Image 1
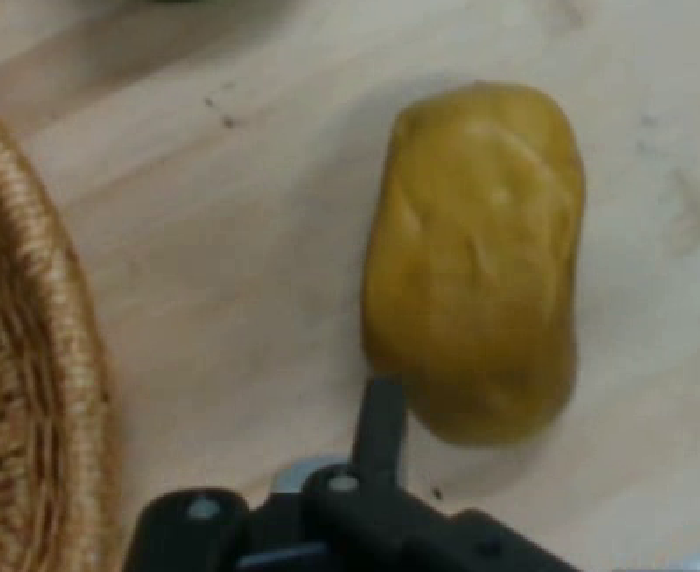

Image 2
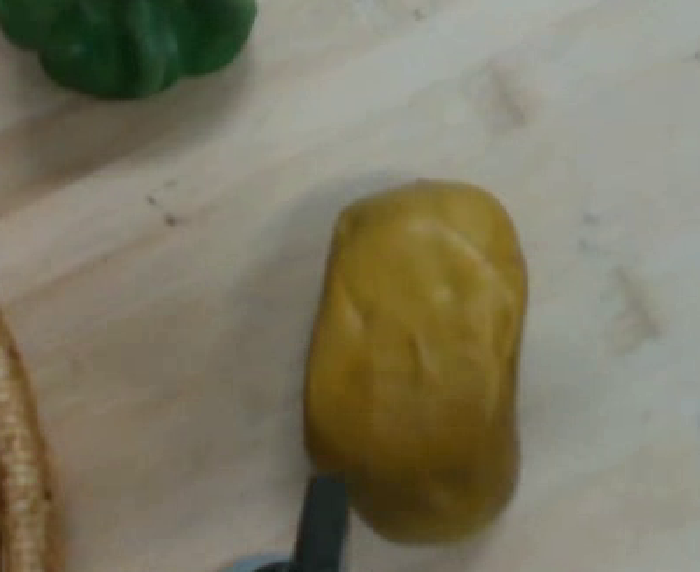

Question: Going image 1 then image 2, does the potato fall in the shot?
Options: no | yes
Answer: yes

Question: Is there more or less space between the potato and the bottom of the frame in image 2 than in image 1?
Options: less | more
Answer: less

